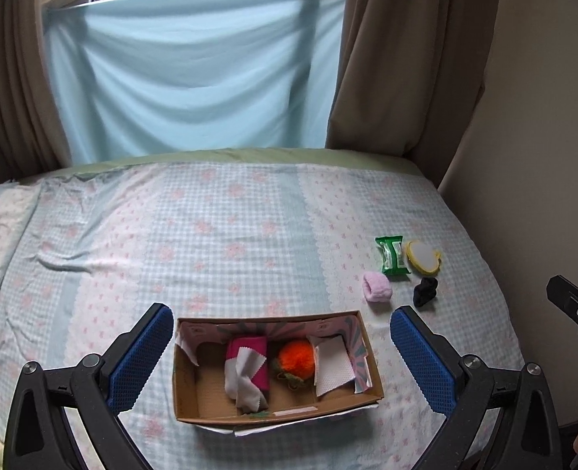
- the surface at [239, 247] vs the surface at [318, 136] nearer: The surface at [239, 247].
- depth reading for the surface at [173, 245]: 60 centimetres.
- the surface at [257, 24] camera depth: 73 centimetres.
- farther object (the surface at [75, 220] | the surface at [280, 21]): The surface at [280, 21].
